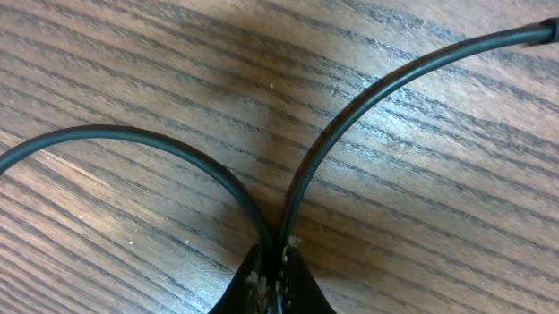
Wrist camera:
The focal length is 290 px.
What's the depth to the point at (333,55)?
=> 8.6 centimetres.
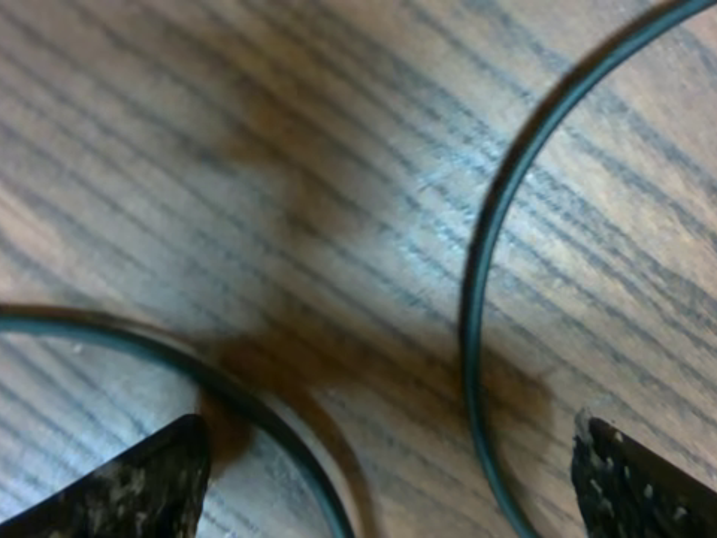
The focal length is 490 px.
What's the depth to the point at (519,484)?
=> 10.6 centimetres.
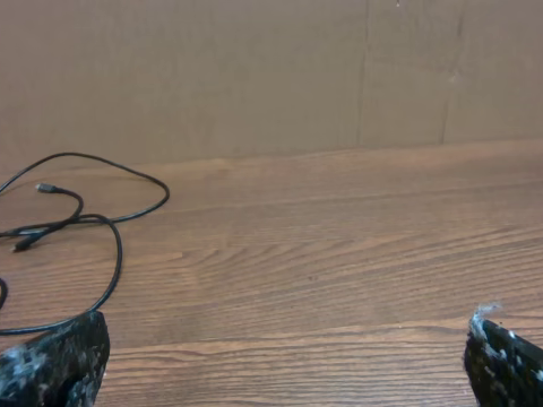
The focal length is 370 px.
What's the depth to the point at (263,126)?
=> 60.1 centimetres.
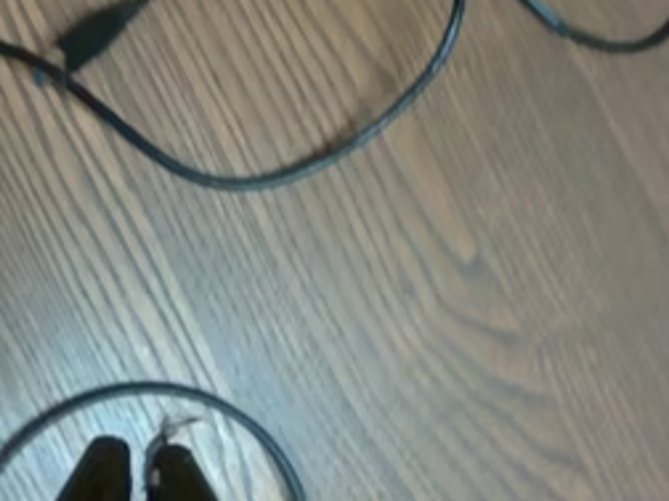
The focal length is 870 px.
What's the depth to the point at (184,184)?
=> 33.3 centimetres.
